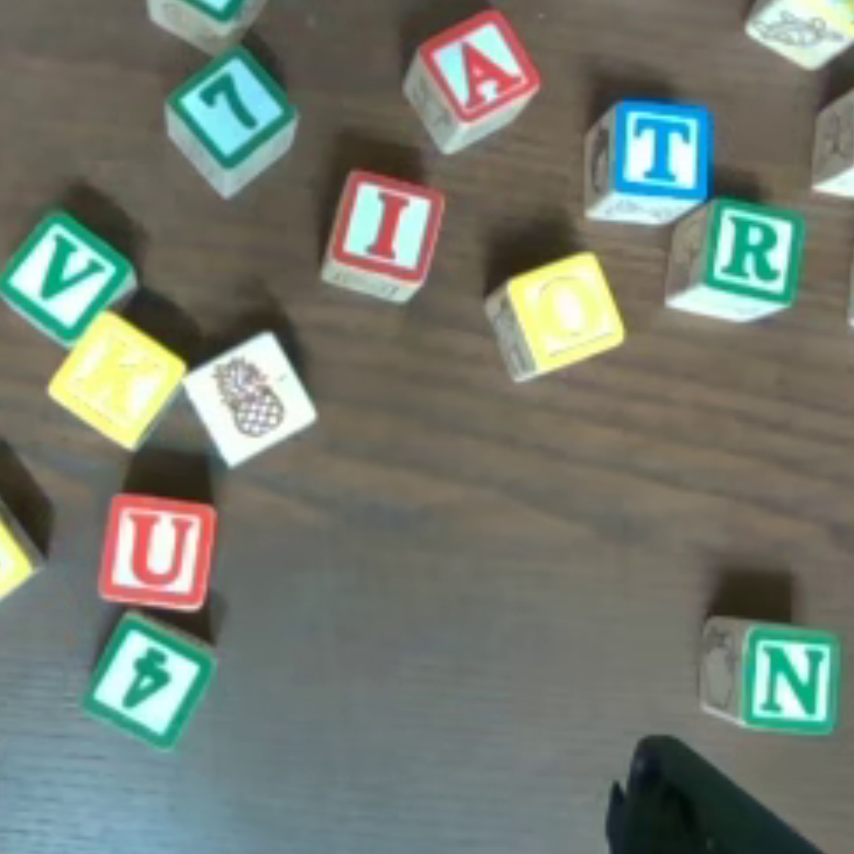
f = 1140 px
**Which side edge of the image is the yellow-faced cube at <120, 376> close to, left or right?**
Left.

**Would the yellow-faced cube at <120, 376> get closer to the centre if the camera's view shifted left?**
Yes.

